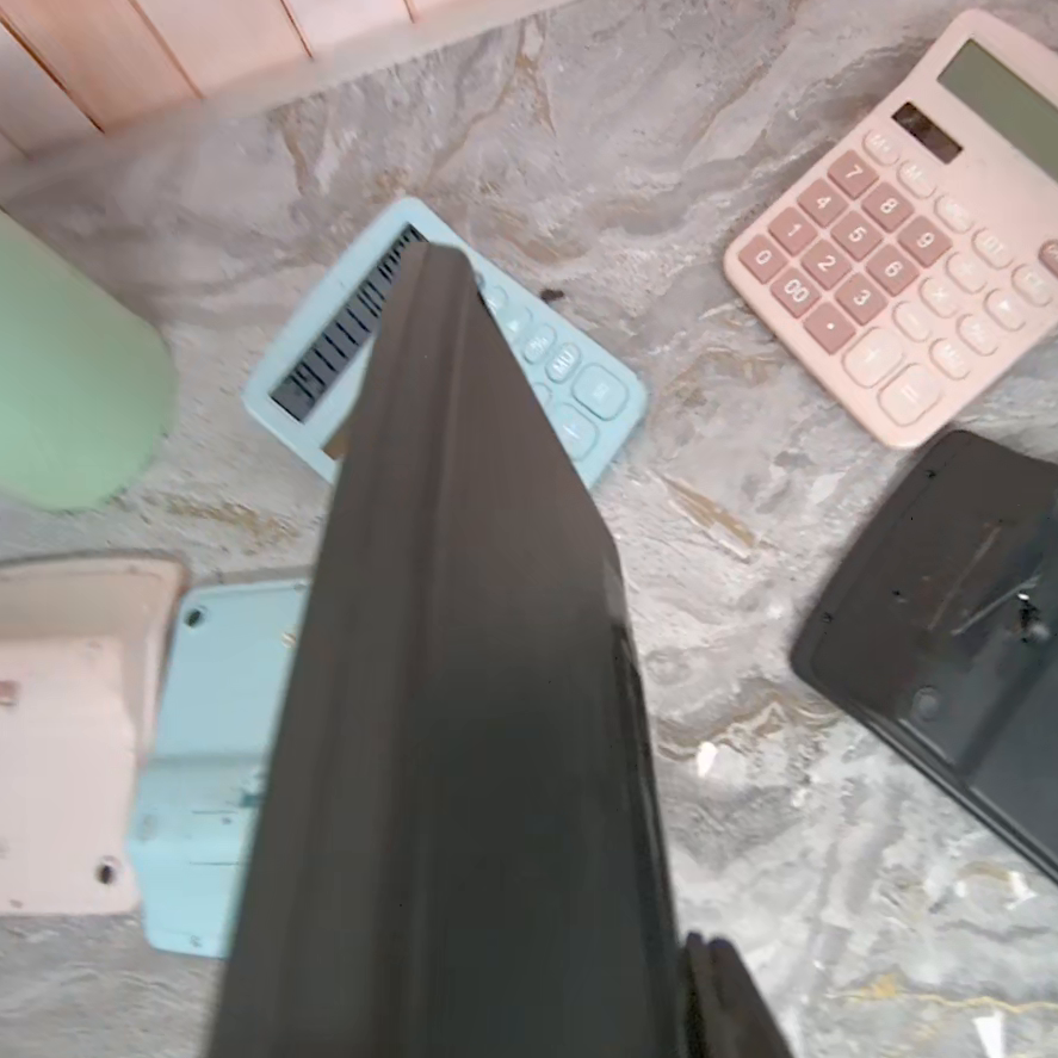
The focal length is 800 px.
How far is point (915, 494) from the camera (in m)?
0.32
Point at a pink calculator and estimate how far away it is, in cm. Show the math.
Location: (963, 218)
Edges: (855, 126), (1053, 326)
Apparent size = sqrt((1053 - 855)**2 + (326 - 126)**2) = 281 px
Actual size ~ 11.5 cm
Distance from the camera = focal length * actual size / apparent size = 800 * 11.5 / 281 = 32.7 cm
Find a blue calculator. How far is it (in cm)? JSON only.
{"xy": [303, 388], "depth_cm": 35.0}
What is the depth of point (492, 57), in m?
0.42
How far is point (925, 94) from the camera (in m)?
0.34
